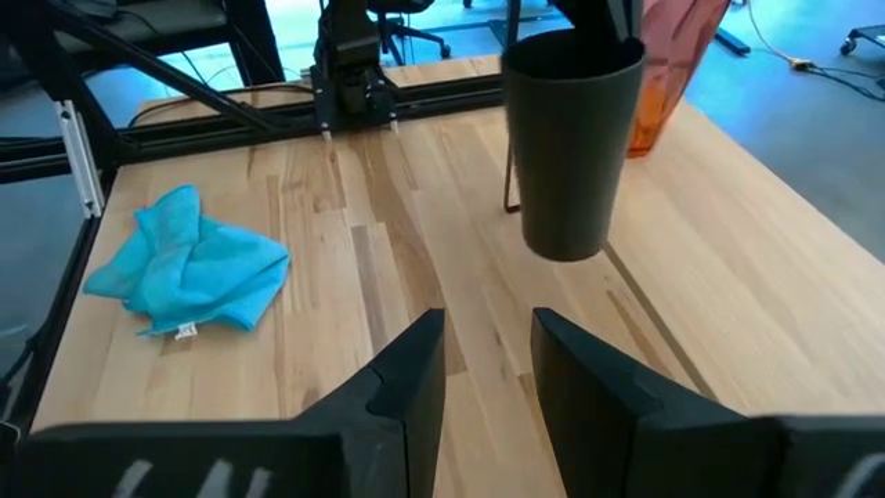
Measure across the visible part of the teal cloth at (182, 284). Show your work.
Physical size: about 14.2 cm
Endpoints: (149, 336), (223, 224)
Size in the image = sqrt((223 - 149)^2 + (336 - 224)^2) = 134 px
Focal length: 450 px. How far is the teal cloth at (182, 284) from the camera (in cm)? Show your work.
Depth = focal length * physical size / size in the image = 450 * 14.2 / 134 = 47.7 cm
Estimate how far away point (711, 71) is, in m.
2.612
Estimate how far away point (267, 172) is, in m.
0.661
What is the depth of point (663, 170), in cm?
65.8
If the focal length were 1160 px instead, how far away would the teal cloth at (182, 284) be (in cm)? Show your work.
Depth = focal length * physical size / size in the image = 1160 * 14.2 / 134 = 122.9 cm
